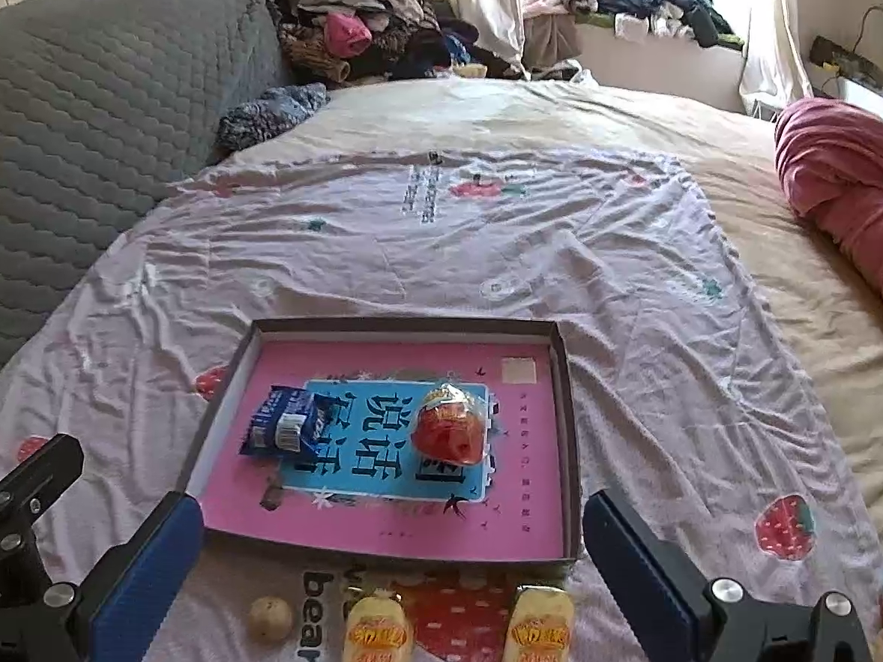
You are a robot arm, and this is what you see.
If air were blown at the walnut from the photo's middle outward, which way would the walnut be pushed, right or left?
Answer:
left
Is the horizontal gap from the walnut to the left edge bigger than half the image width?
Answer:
no
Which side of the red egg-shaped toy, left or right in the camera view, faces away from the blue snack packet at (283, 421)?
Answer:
right
